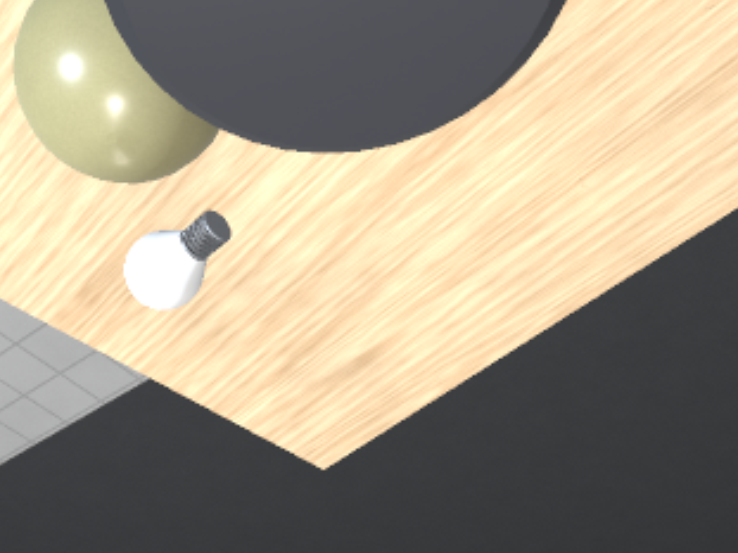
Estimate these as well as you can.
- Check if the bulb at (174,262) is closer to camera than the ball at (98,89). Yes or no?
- no
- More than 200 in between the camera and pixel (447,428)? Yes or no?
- no
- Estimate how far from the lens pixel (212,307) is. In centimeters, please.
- around 35.4 cm
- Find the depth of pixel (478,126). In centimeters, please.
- around 30.7 cm
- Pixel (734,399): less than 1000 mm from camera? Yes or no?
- no
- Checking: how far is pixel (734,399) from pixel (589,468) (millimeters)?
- around 288 mm
